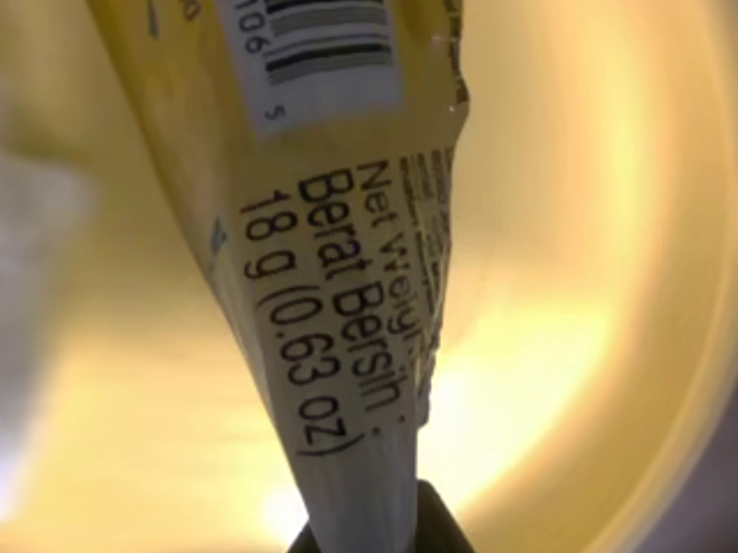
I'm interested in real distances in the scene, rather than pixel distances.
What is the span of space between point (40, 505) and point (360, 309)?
3.87 inches

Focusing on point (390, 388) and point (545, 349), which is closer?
point (390, 388)

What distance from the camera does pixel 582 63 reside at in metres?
0.13

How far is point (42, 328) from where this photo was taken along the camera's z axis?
0.446ft

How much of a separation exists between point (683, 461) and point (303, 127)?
0.12m

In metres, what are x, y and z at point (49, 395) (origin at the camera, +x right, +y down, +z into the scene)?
(-0.058, 0.022, 0.137)

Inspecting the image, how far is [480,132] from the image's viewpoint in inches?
5.23

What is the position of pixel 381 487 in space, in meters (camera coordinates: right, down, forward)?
(0.001, 0.020, 0.072)

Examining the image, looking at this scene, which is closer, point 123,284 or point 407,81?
point 407,81

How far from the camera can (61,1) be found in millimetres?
126

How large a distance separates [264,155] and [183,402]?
0.260ft

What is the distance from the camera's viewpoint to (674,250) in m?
0.14

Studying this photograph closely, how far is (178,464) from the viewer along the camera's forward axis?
14.0 centimetres

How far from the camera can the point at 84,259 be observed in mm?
135

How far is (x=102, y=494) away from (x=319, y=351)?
88mm

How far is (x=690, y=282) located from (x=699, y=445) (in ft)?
0.11

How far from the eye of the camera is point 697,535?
15.5 cm

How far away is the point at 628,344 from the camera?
5.60 inches

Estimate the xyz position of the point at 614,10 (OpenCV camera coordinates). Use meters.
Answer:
(0.043, -0.046, 0.129)

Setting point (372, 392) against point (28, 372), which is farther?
point (28, 372)

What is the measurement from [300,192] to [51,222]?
80mm
